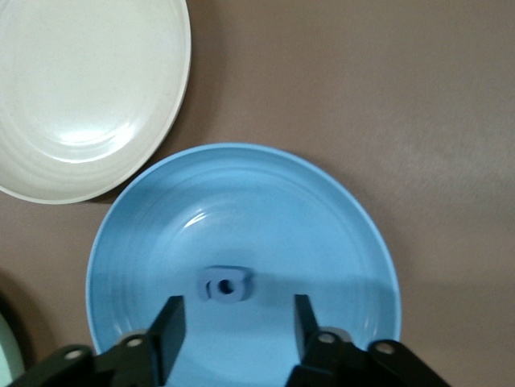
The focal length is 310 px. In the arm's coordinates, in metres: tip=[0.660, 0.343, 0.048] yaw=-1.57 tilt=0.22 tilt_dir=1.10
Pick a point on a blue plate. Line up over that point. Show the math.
Blue plate: pixel (254, 207)
Spot straight below the gripper: (256, 282)
Gap right in the image: about 0.000 m
Gap up in the image: about 0.050 m
Image right, in the arm's axes = (cos(yaw), sin(yaw)) = (cos(-1.57), sin(-1.57)) = (0.001, -1.000)
Image up, in the arm's axes = (-sin(yaw), cos(yaw)) = (1.000, 0.001)
Move = gap right * image right + gap up * image up = 0.000 * (0.001, -1.000) + 0.050 * (1.000, 0.001) = (0.050, 0.000) m
Target = tip + move = (0.660, 0.343) + (0.050, 0.000) = (0.710, 0.343) m
Length of the move = sqrt(0.050^2 + 0.000^2) = 0.050 m
Lined up before the move (within 0.02 m)? 0.050 >= 0.02, so no
